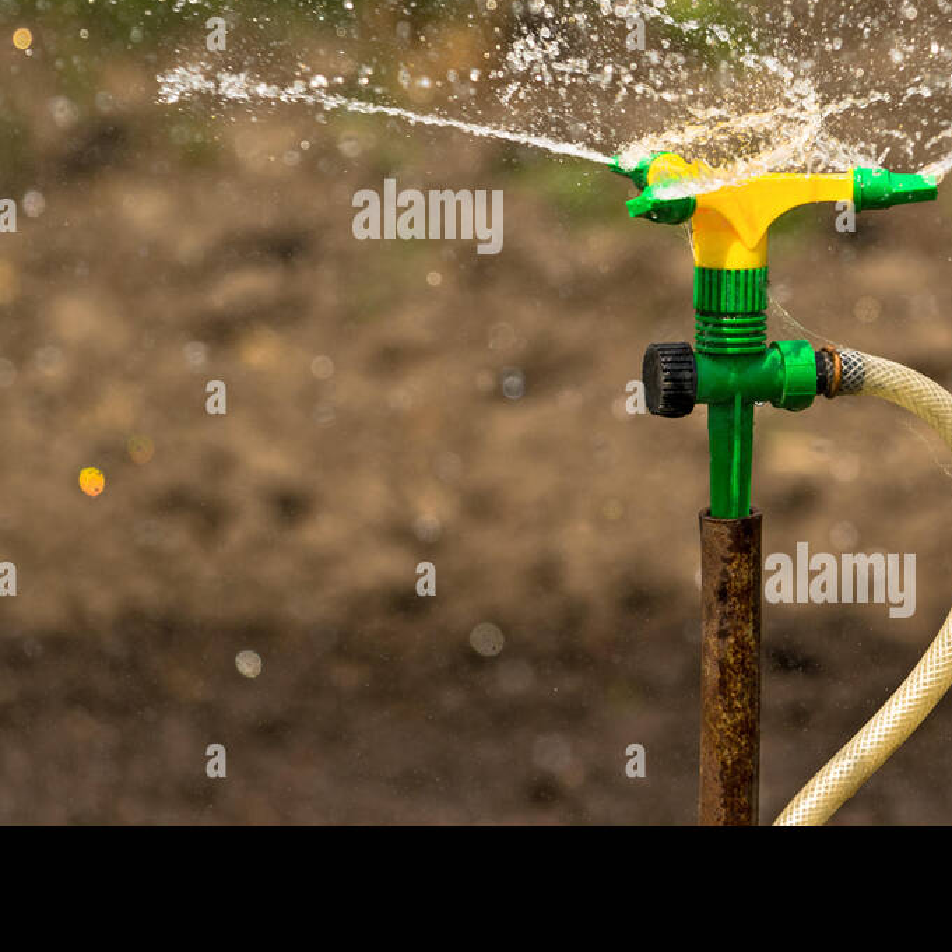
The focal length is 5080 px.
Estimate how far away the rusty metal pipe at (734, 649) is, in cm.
205.1
